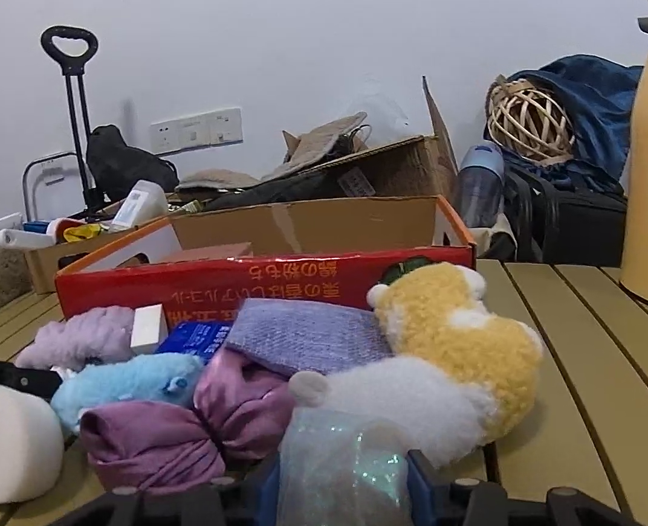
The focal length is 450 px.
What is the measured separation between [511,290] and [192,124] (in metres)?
0.97

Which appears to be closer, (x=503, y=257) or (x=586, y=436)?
(x=586, y=436)

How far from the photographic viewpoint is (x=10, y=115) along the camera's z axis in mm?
1169

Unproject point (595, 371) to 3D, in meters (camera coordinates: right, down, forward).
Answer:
(0.176, 0.063, 0.247)

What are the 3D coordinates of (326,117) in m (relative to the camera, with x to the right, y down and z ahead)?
(0.004, -0.354, 1.047)

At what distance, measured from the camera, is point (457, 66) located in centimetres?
95.2

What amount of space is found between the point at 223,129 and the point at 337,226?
2.338 feet

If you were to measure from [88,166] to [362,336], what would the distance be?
940mm

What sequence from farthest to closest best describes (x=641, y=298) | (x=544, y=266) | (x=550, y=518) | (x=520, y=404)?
1. (x=544, y=266)
2. (x=641, y=298)
3. (x=520, y=404)
4. (x=550, y=518)

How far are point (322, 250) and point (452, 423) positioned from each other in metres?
0.38

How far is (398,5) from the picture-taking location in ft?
3.07

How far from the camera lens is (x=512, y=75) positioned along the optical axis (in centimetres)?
85.6

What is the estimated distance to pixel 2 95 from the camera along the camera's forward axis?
3.782 feet

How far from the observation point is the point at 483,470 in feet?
0.59

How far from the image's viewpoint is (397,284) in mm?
236

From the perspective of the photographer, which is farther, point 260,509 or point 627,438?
point 627,438

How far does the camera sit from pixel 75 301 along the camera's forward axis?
0.34 metres

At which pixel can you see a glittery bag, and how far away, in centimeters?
(344, 502), 10.6 centimeters
